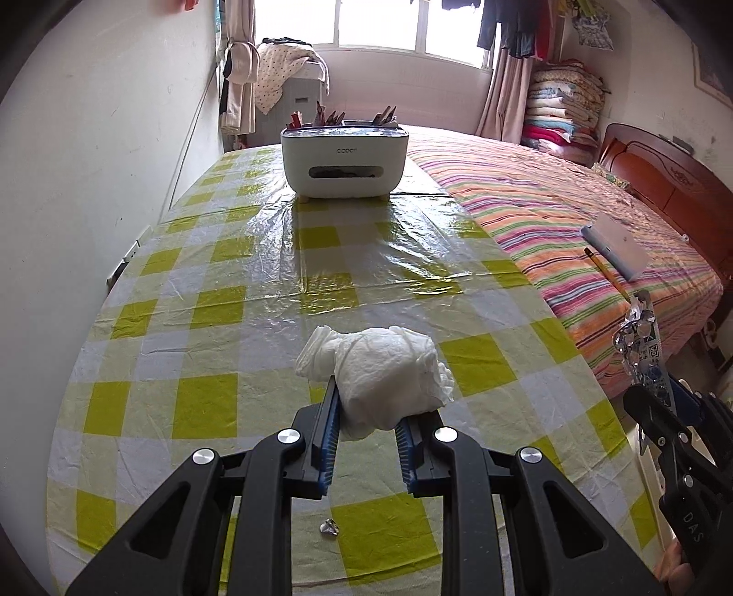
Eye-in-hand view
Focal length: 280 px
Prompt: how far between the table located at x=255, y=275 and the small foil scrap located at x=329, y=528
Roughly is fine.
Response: 10 inches

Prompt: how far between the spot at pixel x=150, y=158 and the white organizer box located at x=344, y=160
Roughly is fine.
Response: 27 inches

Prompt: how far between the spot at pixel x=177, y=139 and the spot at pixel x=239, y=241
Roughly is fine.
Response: 32 inches

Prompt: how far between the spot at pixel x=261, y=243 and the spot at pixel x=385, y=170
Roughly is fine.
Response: 9 inches

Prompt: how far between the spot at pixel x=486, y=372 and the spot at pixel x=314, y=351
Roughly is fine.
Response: 6 inches

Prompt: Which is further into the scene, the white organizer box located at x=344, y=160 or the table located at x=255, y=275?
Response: The white organizer box

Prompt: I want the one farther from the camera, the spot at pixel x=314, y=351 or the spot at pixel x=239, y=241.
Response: The spot at pixel x=239, y=241

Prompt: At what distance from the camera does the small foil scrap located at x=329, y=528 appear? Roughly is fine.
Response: 5 inches

